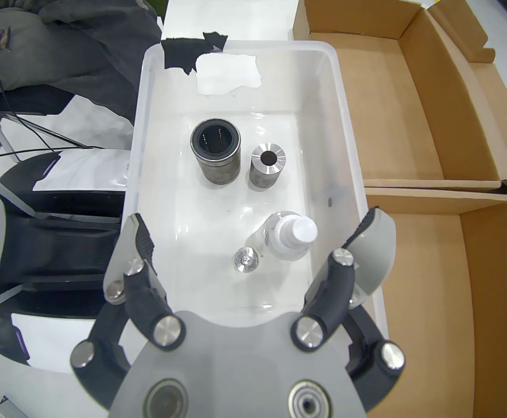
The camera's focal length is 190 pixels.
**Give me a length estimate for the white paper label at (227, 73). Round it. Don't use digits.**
seven centimetres

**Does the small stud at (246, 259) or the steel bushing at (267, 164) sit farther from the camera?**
the steel bushing

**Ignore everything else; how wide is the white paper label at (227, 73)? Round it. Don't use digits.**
four centimetres

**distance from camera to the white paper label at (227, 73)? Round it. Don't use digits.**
twenty-two centimetres

